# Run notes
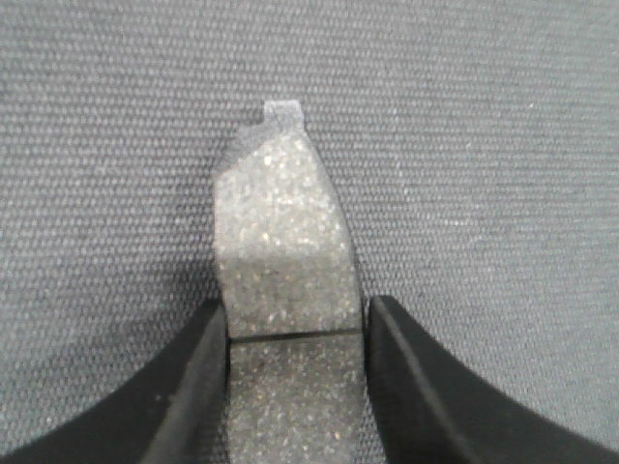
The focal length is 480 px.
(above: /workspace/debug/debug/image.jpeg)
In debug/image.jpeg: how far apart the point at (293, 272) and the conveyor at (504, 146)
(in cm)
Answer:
approx. 8.5 cm
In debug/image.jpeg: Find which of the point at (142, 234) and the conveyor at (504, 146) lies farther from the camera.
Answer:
the conveyor at (504, 146)
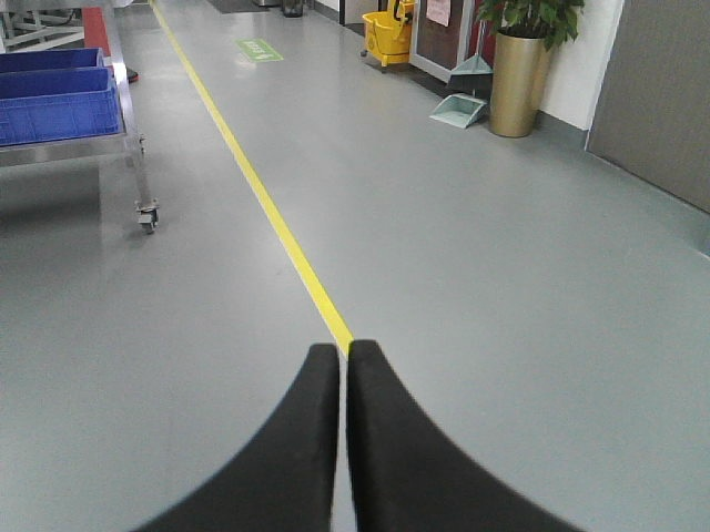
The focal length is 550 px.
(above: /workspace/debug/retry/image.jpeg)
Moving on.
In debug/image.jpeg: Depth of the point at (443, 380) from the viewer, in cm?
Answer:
approx. 7.9 cm
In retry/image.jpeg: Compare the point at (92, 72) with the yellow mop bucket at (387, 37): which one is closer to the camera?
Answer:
the point at (92, 72)
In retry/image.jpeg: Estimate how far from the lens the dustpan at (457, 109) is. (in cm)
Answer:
approx. 325.4 cm
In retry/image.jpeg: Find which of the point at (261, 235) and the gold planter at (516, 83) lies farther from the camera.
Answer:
the gold planter at (516, 83)
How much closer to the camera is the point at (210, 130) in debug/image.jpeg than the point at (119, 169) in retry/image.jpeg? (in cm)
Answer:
244.9 cm
